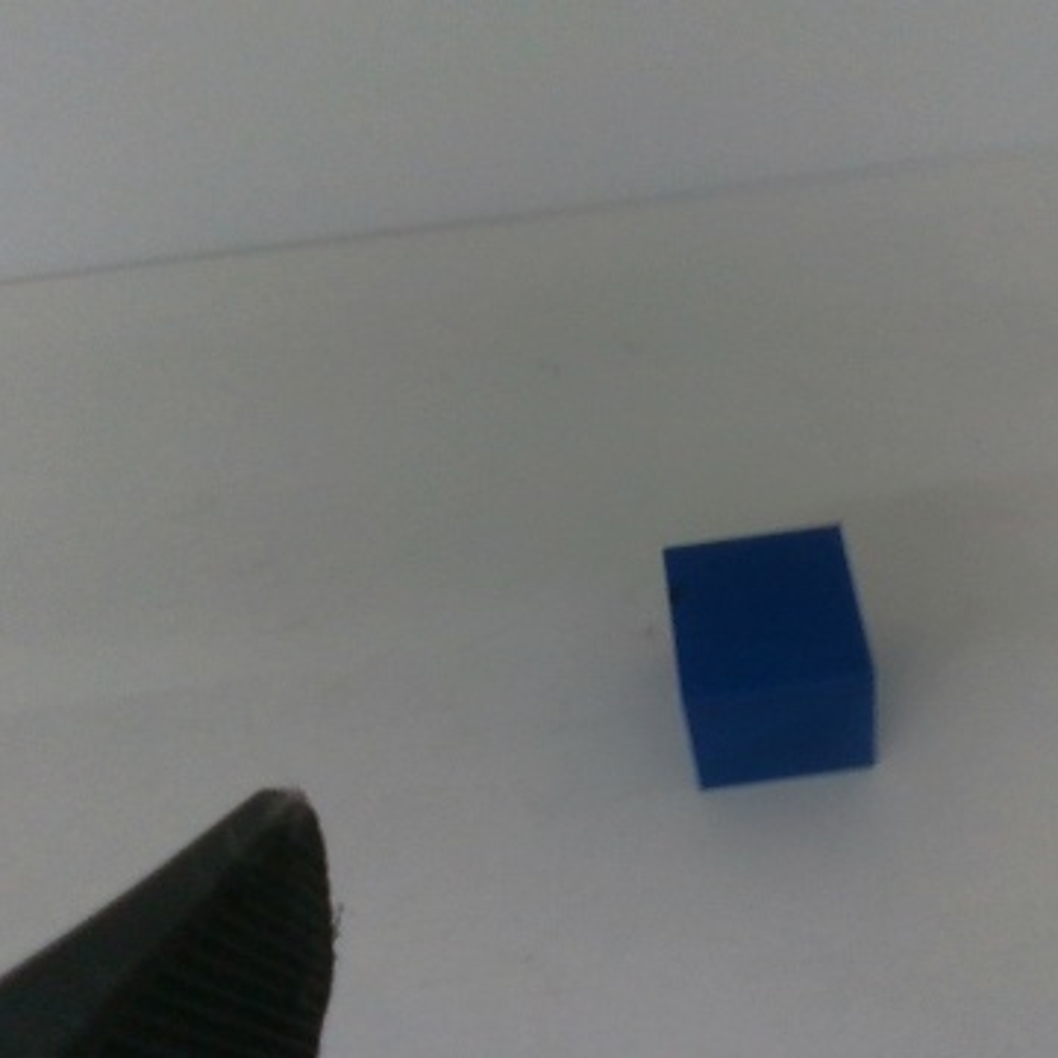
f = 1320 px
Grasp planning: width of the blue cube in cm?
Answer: Approx. 5.0 cm
